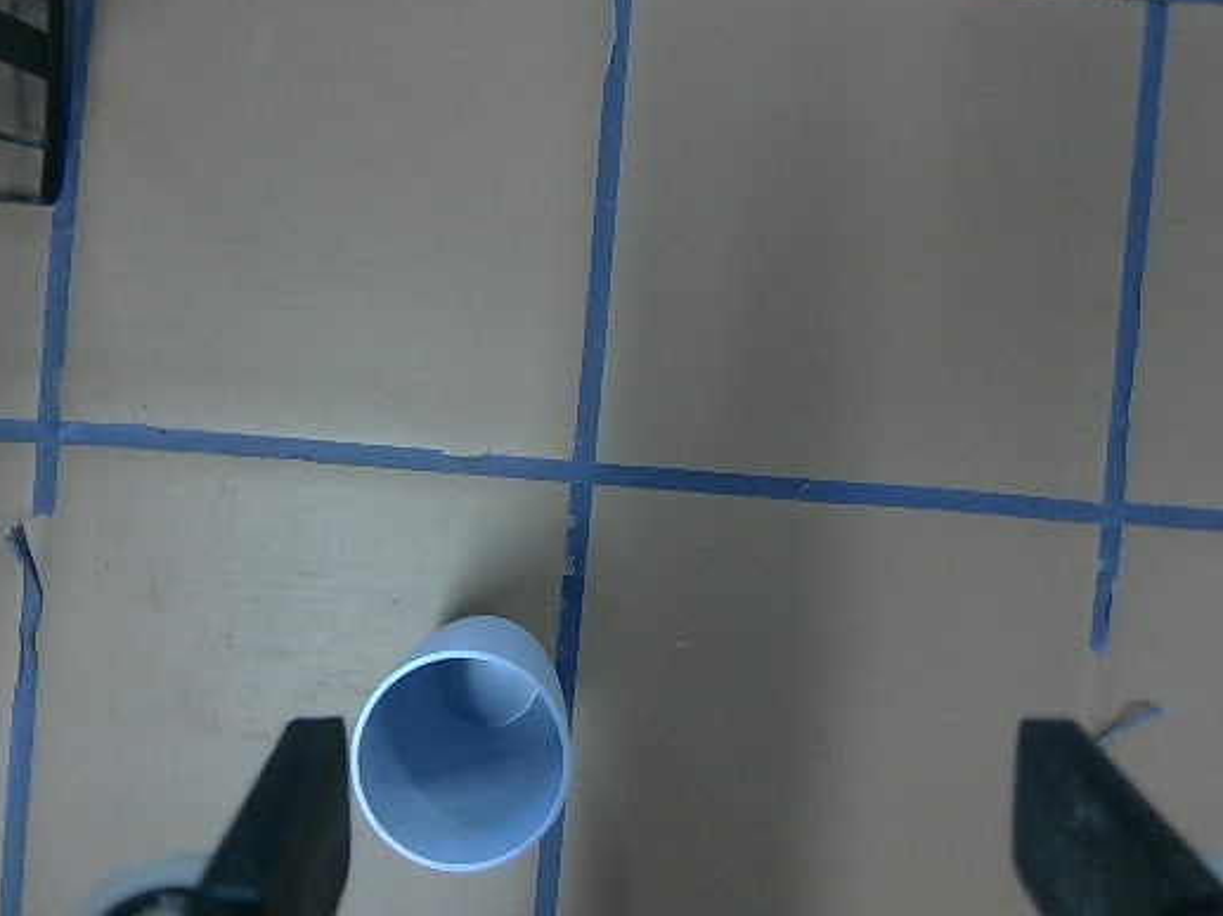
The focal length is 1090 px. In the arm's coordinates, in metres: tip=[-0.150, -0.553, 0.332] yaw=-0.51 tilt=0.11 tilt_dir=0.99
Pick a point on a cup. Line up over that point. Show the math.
Cup: pixel (464, 737)
Where the gripper would land: (611, 482)
Gap right in the image ≈ -0.065 m
Gap up in the image ≈ -0.111 m
Image right, in the arm's axes = (cos(yaw), sin(yaw)) = (cos(-0.51), sin(-0.51)) = (0.873, -0.488)
Image up, in the arm's axes = (-sin(yaw), cos(yaw)) = (0.488, 0.873)
Move = gap right × image right + gap up × image up = -0.065 × (0.873, -0.488) + (-0.111) × (0.488, 0.873) = (-0.111, -0.065) m
Target = tip + move = (-0.150, -0.553) + (-0.111, -0.065) = (-0.261, -0.618) m
Length of the move = √((-0.111)² + (-0.065)²) = 0.129 m
Lined up already (within 0.02 m)? 0.129 ≥ 0.02, so no
